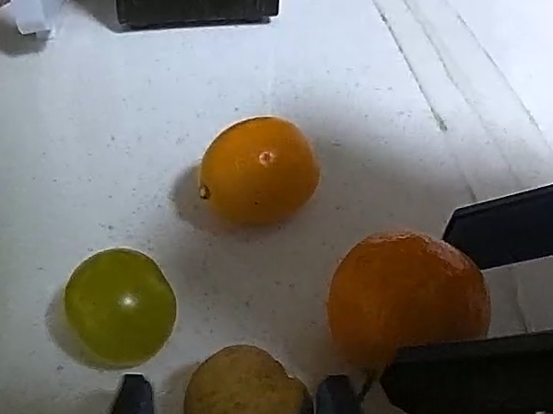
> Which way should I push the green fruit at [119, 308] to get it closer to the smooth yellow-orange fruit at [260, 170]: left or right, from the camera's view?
right
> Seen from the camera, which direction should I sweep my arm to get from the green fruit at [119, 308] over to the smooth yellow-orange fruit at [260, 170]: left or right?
right
